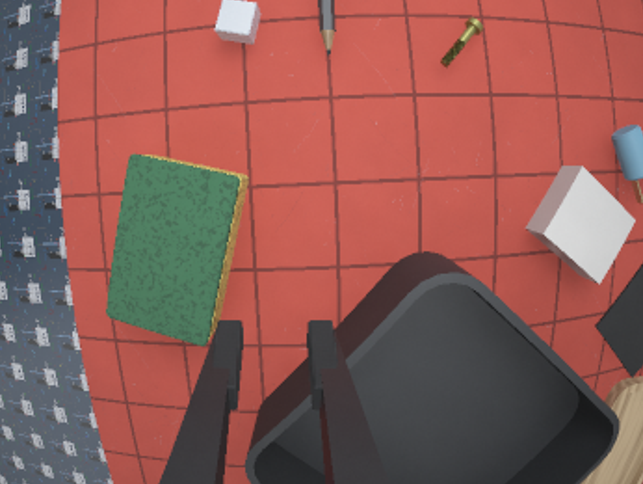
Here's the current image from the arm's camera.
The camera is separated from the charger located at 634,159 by 22.8 cm.
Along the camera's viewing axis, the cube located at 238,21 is 21.2 cm out.
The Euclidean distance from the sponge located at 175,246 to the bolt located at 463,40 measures 20.3 cm.
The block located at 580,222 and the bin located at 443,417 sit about 15.5 cm from each other.
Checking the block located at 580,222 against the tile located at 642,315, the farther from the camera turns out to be the tile.
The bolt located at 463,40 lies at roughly 22.6 cm from the camera.
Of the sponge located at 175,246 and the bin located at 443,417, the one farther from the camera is the bin.
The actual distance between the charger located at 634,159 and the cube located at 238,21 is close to 26.3 cm.
